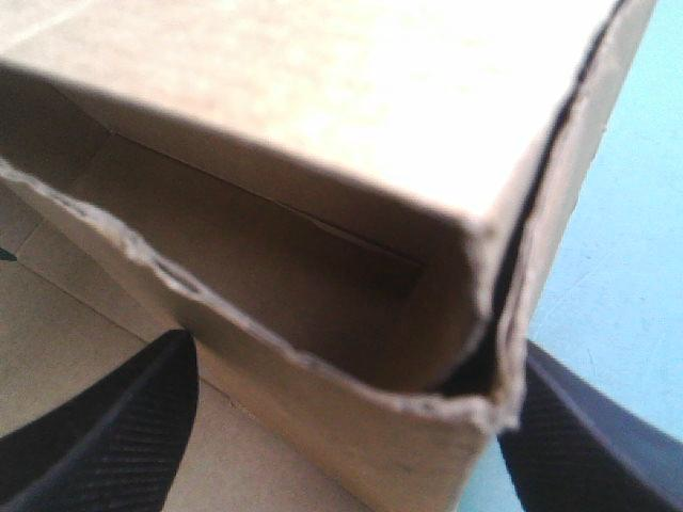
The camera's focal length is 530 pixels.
Question: Depth difference? the spot at pixel (577,333) vs. the spot at pixel (652,445). Don't use digits.
Answer: seventeen centimetres

Question: The spot at pixel (146,408) or the spot at pixel (649,35), which one's closer?
Answer: the spot at pixel (146,408)

Question: Between the spot at pixel (652,445) and the spot at pixel (146,408), how far is it? Don't use digits.
Answer: eight centimetres

Question: camera to the spot at pixel (251,447) longer than camera to the spot at pixel (40,294)? (Y/N)
Answer: N

Question: From where this photo was taken, how far away is the spot at pixel (232,418)? Don't use digits.
Answer: twenty-four centimetres

Question: Could you work out the distance between the spot at pixel (232,418) and the spot at pixel (577,333)? Don't use digits.
Answer: sixteen centimetres

